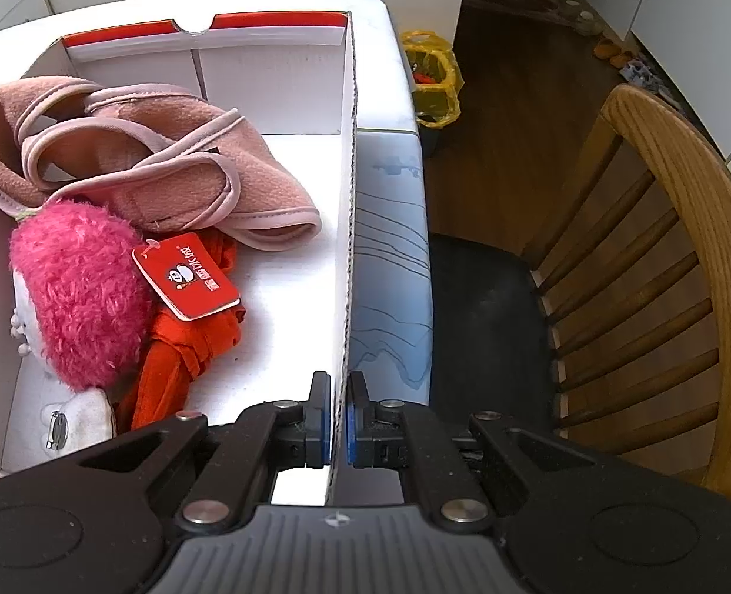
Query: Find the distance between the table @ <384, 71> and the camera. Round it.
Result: 0.36 meters.
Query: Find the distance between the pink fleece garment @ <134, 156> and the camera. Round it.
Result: 0.19 meters.
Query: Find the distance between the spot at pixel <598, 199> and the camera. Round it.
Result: 1.31 meters.
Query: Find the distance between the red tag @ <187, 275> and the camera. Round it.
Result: 0.20 meters.
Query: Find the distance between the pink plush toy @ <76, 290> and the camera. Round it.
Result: 0.16 meters.
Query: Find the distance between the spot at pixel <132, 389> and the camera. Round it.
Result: 0.19 meters.
